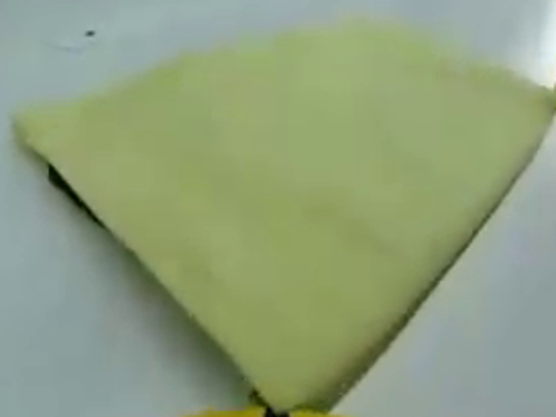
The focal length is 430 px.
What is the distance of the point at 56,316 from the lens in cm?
14.4

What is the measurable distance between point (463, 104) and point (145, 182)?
240 mm

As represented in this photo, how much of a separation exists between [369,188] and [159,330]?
124mm

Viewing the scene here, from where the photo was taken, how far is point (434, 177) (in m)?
0.231

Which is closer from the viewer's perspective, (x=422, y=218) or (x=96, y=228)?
(x=96, y=228)

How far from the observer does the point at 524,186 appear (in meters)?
0.246

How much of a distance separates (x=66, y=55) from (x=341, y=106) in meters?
0.216

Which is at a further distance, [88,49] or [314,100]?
[88,49]

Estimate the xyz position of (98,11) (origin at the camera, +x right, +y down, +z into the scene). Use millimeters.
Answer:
(-181, -199, 377)

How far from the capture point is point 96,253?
0.168 m

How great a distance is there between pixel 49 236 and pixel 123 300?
4.9cm

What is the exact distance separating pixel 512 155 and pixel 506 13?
58.5cm

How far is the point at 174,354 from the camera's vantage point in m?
0.142

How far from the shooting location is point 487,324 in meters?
0.166

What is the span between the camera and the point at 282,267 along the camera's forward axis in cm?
17.0

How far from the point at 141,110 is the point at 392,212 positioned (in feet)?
0.492

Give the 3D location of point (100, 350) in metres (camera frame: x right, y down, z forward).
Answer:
(-0.063, 0.050, 0.138)

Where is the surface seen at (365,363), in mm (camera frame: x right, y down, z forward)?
(31, 56, 147)

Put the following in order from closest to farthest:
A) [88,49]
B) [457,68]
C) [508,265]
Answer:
[508,265] → [88,49] → [457,68]

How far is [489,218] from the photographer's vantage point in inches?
8.56

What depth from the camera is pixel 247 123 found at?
240 millimetres

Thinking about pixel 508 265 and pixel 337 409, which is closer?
pixel 337 409

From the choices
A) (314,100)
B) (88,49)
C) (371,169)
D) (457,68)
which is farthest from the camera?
(457,68)
